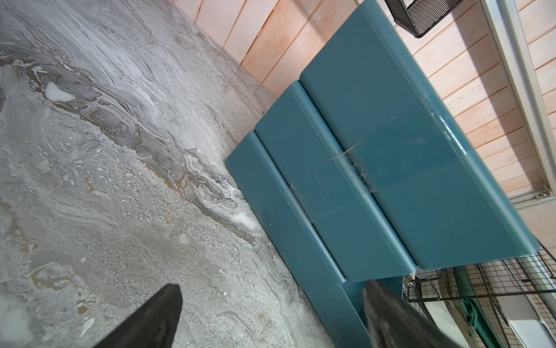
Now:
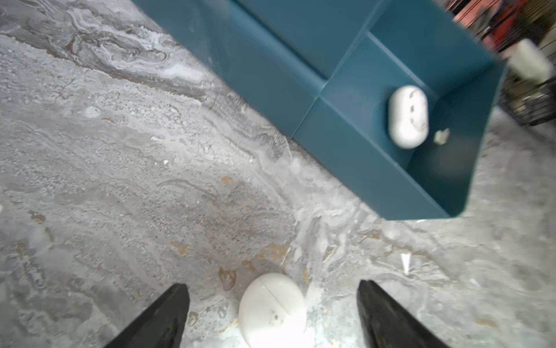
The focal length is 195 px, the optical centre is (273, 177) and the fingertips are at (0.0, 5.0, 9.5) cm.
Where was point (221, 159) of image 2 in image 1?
[259, 298]
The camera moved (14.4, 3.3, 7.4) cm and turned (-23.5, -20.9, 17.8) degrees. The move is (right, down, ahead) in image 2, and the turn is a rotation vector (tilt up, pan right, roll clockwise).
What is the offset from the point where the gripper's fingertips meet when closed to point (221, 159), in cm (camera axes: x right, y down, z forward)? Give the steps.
Match in image 1: (259, 298)
Lens distortion: small
With the camera's turn undone = (259, 298) rotated by (23.5, 20.9, -17.8) degrees = (352, 198)
Disparity in x = 352 − 221 = 131 px
Pixels from centre = 352 − 273 = 79 px
Depth = (focal length × move right − pixels from centre × move ahead) ÷ disparity = (195 × 14.4 − 79 × 7.4) ÷ 131 = (2808 − 584.6) ÷ 131 = 2223.4 ÷ 131 = 17.0 cm
Right of the camera = (x − centre x) × depth ÷ focal length = (221 − 273) × 17.0 ÷ 195 = -4.5 cm
Down from the camera = (y − centre y) × depth ÷ focal length = (159 − 177) × 17.0 ÷ 195 = -1.6 cm
Offset = (right, down, depth) − fingertips = (-4.5, -1.6, 17.0) − (0.0, 5.0, 9.5) = (-4.5, -6.6, 7.5) cm
Would closing now pinch that exact spot? no
